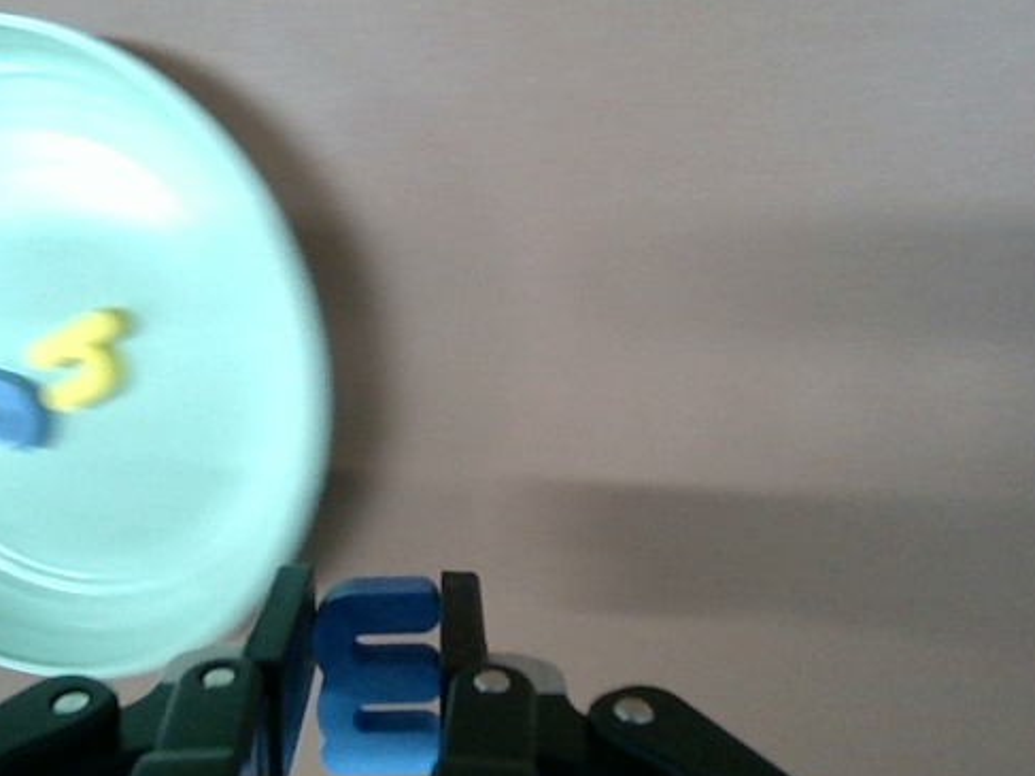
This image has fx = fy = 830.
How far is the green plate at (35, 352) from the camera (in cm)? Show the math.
True size ≈ 19.7 cm
Edges: (35, 20), (35, 670)
Size in pixels = 670 - 20 = 650 px
Distance = focal length · true size / size in pixels = 830 · 19.7 / 650 = 25.2 cm
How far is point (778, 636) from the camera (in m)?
0.229
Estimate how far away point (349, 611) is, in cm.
14.6
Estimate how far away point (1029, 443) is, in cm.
20.4
